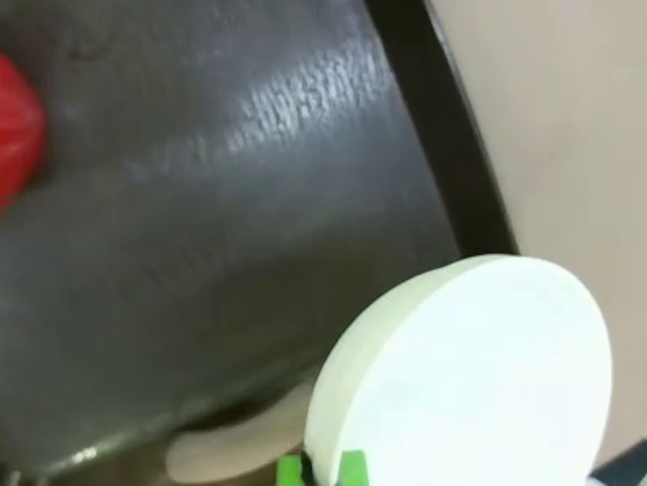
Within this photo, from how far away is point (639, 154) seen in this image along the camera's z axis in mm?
281

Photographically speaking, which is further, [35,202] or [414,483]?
[35,202]

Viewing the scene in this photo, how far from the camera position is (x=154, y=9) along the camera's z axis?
218 mm

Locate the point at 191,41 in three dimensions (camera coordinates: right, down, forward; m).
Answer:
(-0.052, -0.081, 0.224)

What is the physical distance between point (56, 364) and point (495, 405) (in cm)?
18.5

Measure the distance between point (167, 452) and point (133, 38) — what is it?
0.599 feet

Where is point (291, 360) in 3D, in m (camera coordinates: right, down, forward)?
(-0.014, 0.053, 0.263)

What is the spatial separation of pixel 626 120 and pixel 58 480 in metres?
0.337

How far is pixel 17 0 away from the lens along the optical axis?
20.3cm

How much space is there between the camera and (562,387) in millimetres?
175

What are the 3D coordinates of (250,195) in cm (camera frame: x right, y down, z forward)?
(-3.0, -2.0, 24.3)

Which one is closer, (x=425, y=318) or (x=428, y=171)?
(x=425, y=318)

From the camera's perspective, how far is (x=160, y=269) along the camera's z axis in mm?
243

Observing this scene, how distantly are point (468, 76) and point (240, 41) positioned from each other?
10.3cm

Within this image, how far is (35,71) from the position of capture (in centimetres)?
21.5

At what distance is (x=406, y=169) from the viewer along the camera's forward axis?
0.839 ft

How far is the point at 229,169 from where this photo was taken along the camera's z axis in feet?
0.782

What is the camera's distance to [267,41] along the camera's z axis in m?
0.231

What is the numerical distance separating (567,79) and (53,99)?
0.236m

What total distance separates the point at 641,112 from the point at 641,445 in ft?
1.182

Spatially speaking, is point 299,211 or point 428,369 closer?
point 428,369
